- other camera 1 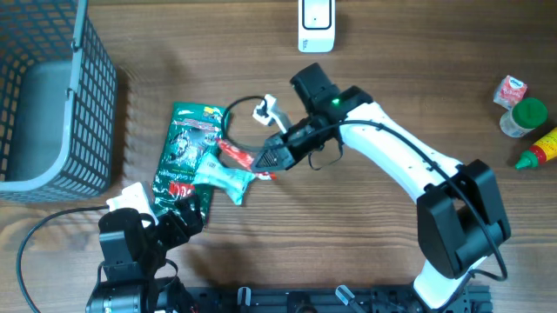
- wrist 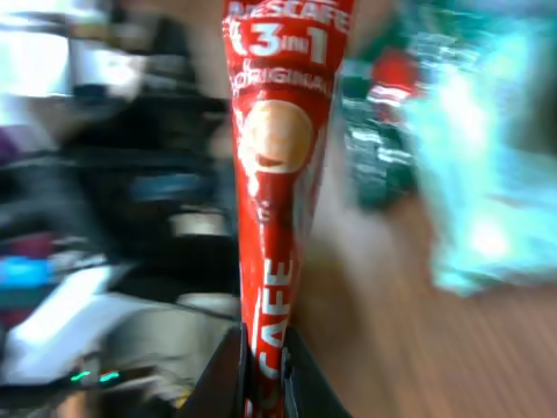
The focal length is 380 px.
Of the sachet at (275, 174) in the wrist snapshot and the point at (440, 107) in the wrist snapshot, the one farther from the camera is the point at (440, 107) in the wrist snapshot.
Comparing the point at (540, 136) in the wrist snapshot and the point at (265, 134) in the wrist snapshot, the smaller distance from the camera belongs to the point at (265, 134) in the wrist snapshot.
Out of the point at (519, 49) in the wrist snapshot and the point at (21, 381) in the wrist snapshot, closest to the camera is the point at (519, 49) in the wrist snapshot.
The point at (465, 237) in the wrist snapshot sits 8 inches from the camera.
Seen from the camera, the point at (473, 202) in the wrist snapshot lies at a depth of 7 inches.
